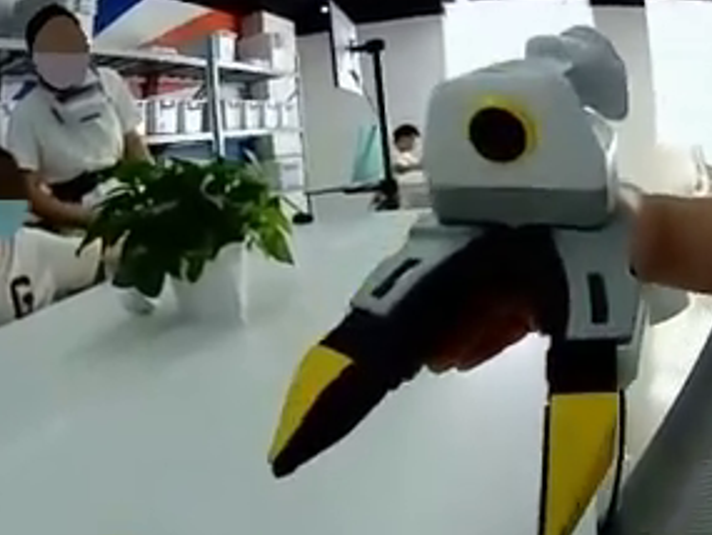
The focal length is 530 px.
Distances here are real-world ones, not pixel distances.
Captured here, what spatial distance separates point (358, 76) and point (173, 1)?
2.744 meters

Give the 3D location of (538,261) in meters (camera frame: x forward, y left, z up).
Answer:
(0.198, -0.071, 0.003)

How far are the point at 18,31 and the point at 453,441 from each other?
3201mm

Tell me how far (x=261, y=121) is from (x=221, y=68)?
2.373 ft

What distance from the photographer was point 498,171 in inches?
7.74

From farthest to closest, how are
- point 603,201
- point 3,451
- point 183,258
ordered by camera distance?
point 183,258, point 3,451, point 603,201

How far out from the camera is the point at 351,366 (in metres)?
0.185

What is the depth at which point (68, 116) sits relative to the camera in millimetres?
1495

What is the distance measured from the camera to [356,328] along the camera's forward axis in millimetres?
199

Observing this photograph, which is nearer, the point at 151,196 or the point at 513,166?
the point at 513,166

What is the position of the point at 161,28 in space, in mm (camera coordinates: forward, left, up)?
(3920, 1664, 2011)

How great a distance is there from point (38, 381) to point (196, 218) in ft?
1.198

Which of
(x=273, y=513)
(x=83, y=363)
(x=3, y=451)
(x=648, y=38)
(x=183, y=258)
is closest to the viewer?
(x=273, y=513)

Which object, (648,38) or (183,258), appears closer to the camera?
(183,258)

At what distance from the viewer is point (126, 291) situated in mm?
1027

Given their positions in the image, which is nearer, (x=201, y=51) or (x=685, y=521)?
(x=685, y=521)

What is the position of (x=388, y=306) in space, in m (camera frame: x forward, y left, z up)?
(0.204, -0.012, -0.015)

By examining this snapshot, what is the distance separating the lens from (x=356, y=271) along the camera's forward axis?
1.132 meters

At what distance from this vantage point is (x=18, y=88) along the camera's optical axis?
2.608 meters

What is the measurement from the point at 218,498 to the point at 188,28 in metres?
4.662

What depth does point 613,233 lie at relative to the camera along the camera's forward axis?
19.0 centimetres

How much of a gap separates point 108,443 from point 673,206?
56.5 cm

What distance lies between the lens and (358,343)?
19.3 cm
